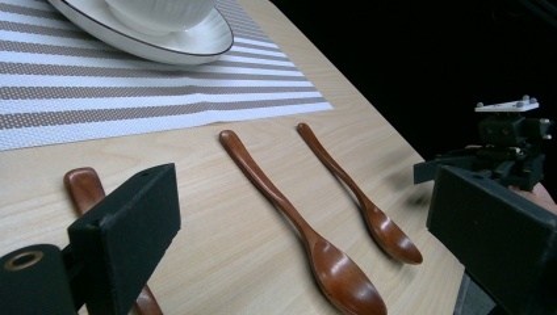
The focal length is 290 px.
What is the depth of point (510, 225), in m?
0.07
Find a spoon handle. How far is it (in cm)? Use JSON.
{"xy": [233, 145], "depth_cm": 23.9}
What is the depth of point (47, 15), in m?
0.23
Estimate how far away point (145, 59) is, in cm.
25.8
